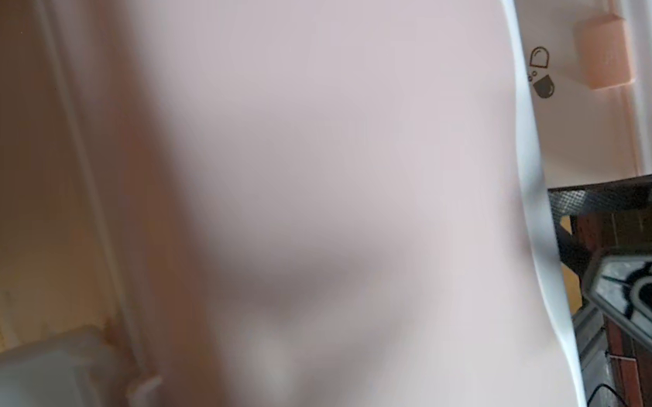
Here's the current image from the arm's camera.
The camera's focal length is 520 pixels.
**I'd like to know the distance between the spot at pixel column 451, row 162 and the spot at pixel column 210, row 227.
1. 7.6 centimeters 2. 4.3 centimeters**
1. 7.6 centimeters

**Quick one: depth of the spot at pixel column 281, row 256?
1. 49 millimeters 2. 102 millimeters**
2. 102 millimeters

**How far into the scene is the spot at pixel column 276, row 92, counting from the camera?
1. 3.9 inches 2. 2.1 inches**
1. 3.9 inches

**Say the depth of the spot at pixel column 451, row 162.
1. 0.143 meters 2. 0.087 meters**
1. 0.143 meters

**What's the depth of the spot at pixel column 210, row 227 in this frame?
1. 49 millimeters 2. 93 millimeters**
2. 93 millimeters

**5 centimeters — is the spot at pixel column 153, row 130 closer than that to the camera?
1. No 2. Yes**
1. No

